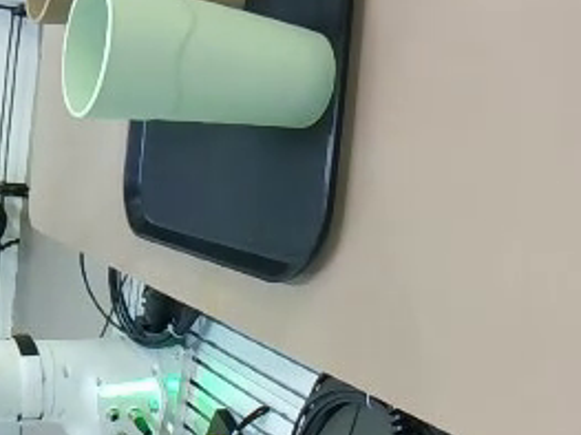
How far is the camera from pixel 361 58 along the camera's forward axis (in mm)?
496

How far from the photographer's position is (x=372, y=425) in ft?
2.202

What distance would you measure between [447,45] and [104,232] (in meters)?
0.525

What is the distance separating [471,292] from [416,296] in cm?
4.3

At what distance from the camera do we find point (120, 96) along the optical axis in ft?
1.445

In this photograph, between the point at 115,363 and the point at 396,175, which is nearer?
the point at 396,175

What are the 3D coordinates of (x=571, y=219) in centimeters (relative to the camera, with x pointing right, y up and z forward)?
(13.1, 0.0, 35.8)

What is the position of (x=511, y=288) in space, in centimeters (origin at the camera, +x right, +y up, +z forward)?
(11.0, -3.3, 38.6)

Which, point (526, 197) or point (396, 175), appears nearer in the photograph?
point (526, 197)

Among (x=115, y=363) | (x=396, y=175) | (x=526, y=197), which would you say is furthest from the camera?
(x=115, y=363)

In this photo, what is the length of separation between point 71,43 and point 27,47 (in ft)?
13.486

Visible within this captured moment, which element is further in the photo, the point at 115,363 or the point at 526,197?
the point at 115,363

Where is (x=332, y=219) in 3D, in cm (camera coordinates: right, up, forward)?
(2.7, -0.1, 51.3)

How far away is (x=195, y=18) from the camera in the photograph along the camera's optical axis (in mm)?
453

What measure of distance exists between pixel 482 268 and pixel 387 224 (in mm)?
82

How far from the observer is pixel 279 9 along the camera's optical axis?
22.77 inches

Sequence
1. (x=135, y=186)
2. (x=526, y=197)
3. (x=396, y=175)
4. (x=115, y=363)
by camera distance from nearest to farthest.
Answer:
1. (x=526, y=197)
2. (x=396, y=175)
3. (x=135, y=186)
4. (x=115, y=363)

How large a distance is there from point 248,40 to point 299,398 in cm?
41.7

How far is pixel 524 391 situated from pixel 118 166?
1.855 ft

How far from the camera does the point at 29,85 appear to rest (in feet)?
14.131

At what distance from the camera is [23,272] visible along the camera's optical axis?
4266mm

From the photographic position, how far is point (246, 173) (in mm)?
606

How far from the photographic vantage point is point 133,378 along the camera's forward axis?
0.984 meters
